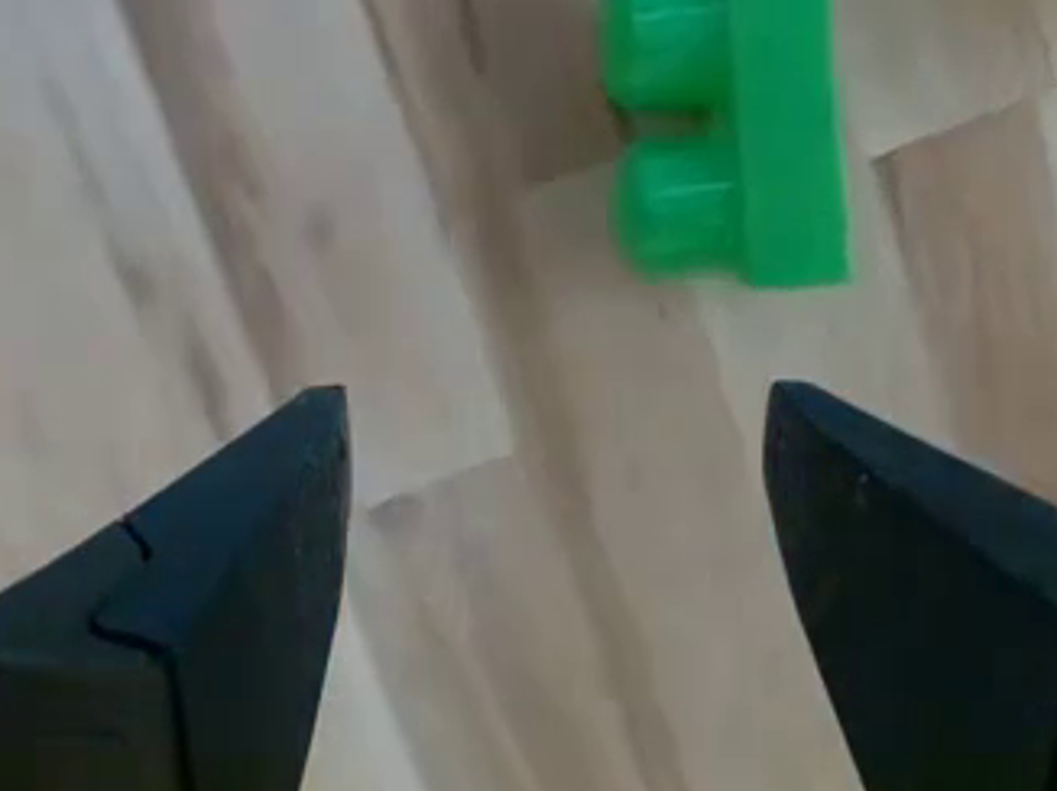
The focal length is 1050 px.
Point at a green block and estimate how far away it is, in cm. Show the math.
Pixel: (734, 108)
Endpoints: (624, 117), (837, 103)
Size in the image = √((837 - 624)² + (117 - 103)²) = 213 px
True size ≈ 4.0 cm
Distance from the camera = focal length · true size / size in the image = 1050 · 4.0 / 213 = 19.7 cm
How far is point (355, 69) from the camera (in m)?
0.209
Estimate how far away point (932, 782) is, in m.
0.075
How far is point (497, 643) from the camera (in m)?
0.218
